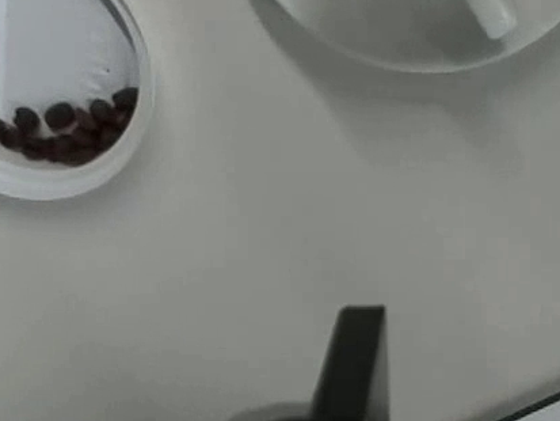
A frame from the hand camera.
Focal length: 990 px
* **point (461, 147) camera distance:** 334 mm
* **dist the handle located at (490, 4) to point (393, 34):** 31 mm
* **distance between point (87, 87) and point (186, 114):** 35 mm
